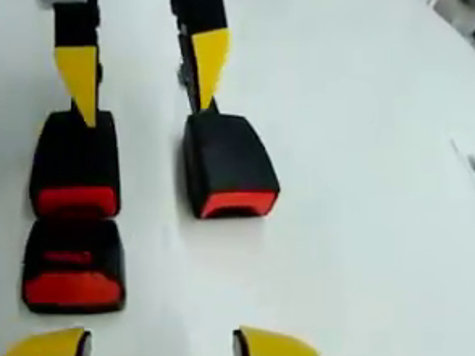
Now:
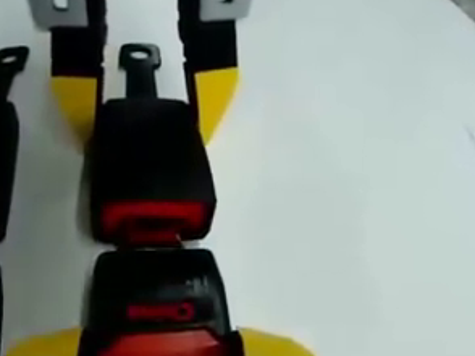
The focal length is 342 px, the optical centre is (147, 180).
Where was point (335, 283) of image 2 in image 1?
[353, 250]
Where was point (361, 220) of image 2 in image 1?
[368, 206]
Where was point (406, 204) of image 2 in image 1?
[401, 196]
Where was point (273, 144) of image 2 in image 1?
[302, 149]
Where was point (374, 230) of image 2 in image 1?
[378, 213]
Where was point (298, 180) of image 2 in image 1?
[322, 176]
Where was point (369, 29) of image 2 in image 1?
[369, 52]
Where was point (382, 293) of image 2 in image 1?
[386, 259]
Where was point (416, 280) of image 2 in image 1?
[411, 251]
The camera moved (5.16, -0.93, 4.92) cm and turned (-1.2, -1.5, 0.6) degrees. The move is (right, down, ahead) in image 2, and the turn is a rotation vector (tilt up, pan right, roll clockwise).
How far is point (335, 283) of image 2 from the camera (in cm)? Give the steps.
Same point in image 1: (353, 250)
Lens distortion: too large to triangulate
Depth by eye ≈ 14.3 cm
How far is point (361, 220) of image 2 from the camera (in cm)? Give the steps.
Same point in image 1: (368, 206)
Lens distortion: too large to triangulate
Depth by eye ≈ 16.4 cm
